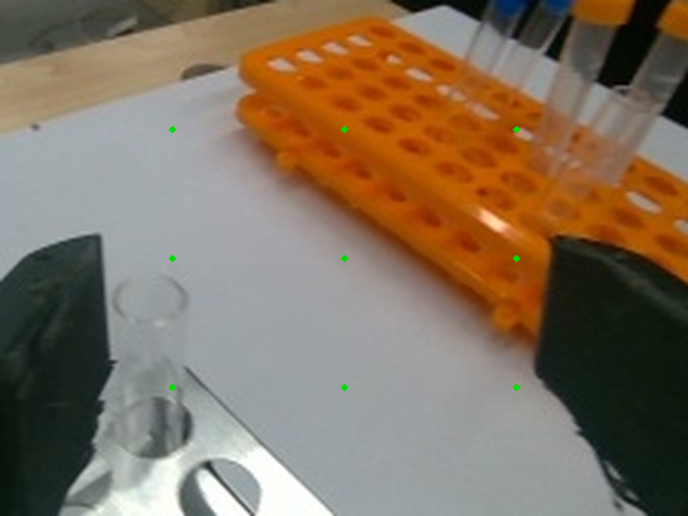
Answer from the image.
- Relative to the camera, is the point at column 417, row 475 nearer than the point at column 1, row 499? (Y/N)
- N
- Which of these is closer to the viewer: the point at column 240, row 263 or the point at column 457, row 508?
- The point at column 457, row 508
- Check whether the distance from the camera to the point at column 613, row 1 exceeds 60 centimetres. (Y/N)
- N
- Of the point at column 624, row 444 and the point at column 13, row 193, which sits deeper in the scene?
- The point at column 13, row 193
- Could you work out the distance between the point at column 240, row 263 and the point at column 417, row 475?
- 12.2 centimetres
